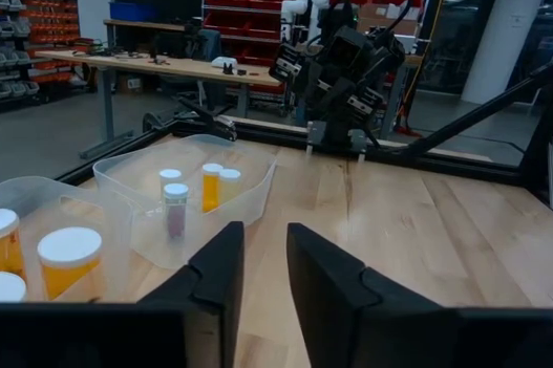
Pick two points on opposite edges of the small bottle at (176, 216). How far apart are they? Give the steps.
Physical size ≈ 6.2 cm
Opposite edges: (176, 184), (176, 238)
Size in the image = 238 - 184 = 54 px
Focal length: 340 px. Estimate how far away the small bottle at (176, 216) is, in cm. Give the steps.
Distance = focal length × physical size / size in the image = 340 × 6.2 / 54 = 39.0 cm
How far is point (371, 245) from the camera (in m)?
0.417
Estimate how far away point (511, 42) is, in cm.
381.4
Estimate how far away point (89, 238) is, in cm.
27.0
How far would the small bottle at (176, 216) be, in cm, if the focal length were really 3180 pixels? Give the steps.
Distance = focal length × physical size / size in the image = 3180 × 6.2 / 54 = 365.1 cm
